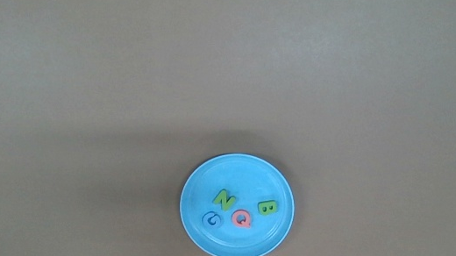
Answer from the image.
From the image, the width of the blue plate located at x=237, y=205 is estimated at twenty centimetres.
